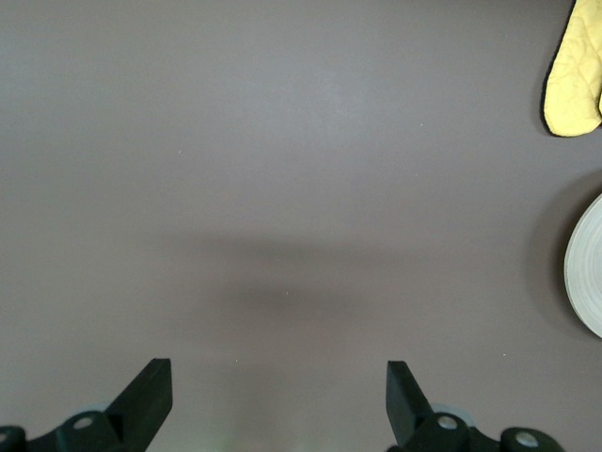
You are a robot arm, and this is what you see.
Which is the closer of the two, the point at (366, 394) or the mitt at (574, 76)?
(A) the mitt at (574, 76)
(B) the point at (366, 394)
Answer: A
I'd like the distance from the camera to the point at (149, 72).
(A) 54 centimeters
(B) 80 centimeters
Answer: A
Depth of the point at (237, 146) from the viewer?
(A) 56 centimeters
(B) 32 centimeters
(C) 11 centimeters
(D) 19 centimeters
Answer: A
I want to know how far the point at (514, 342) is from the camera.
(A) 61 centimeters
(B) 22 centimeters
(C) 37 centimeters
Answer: A
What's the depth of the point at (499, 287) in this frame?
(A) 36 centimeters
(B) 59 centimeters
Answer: B
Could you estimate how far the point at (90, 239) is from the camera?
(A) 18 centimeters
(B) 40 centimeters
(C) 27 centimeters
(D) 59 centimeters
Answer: D
